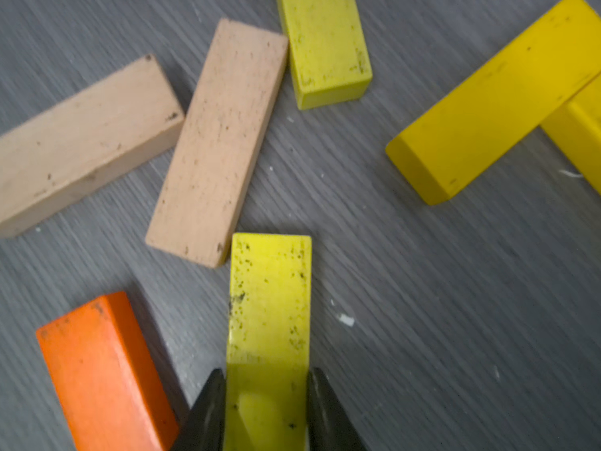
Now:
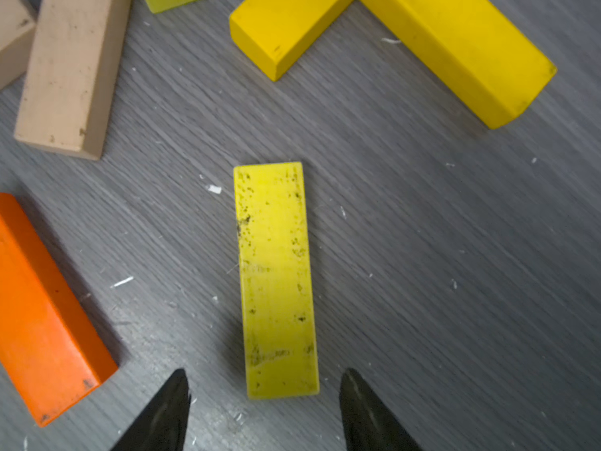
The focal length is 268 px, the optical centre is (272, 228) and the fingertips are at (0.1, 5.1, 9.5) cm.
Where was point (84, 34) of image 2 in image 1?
[236, 137]
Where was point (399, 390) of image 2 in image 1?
out of view
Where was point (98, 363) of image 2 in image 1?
out of view
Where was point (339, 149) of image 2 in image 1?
[497, 294]
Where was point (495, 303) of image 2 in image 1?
out of view
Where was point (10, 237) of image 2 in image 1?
[124, 356]
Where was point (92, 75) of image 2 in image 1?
[239, 184]
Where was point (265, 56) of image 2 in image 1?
[436, 186]
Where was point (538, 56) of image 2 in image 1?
out of view
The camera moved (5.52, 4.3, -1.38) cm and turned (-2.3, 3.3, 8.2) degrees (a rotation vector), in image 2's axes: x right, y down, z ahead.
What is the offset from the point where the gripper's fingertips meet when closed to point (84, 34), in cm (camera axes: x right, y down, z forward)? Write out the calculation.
In image 1: (236, 137)
Lens distortion: small
Corrected for the turn = (236, 137) rotated by (2.3, -3.3, -8.2) degrees = (206, 131)
Shift in x = 206 - 84 = 122 px
Pixels from centre = 206 - 272 = -66 px
Depth = (focal length × move right - pixels from centre × move ahead) / shift = (268 × 5.52 - (-66) × (-1.38)) / 122 = (1479.36 - 91.08) / 122 = 1388.28 / 122 = 11.4 cm
Right of the camera ≈ -8.0 cm
Down from the camera ≈ -7.7 cm
Offset = (right, down, depth) - fingertips = (-8.0, -7.7, 11.4) - (0.1, 5.1, 9.5) = (-8.1, -12.8, 1.9) cm
Would the fingertips close on that exact spot? no
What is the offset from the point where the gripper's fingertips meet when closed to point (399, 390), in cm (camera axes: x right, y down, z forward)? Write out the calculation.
In image 1: out of view, so can't triangulate
Depth by eye ≈ 12.1 cm
Right of the camera ≈ 5.8 cm
Down from the camera ≈ 6.9 cm
Offset = (right, down, depth) - fingertips = (5.8, 6.9, 12.1) - (0.1, 5.1, 9.5) = (5.7, 1.8, 2.6) cm
Would the fingertips close on that exact spot? no
